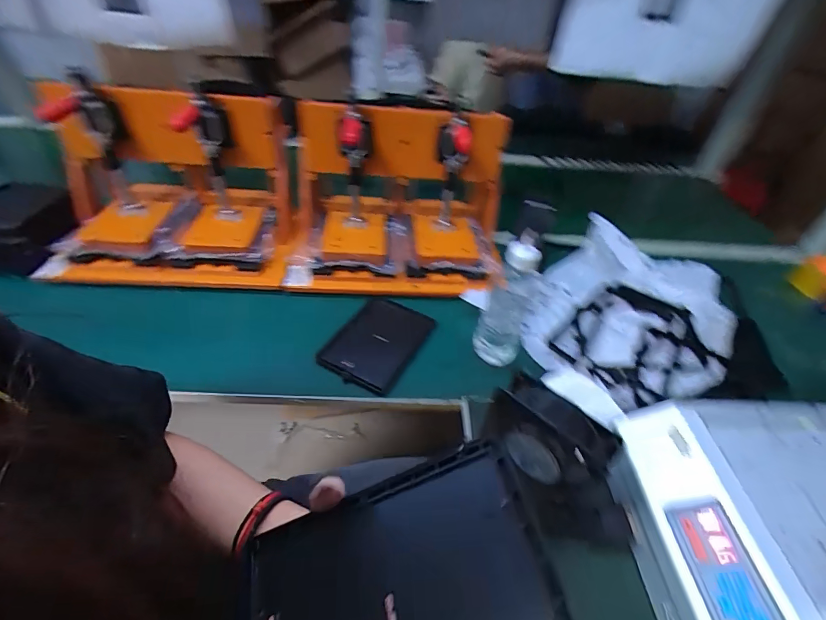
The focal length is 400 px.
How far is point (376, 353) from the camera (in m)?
0.594
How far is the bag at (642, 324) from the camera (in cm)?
60.5
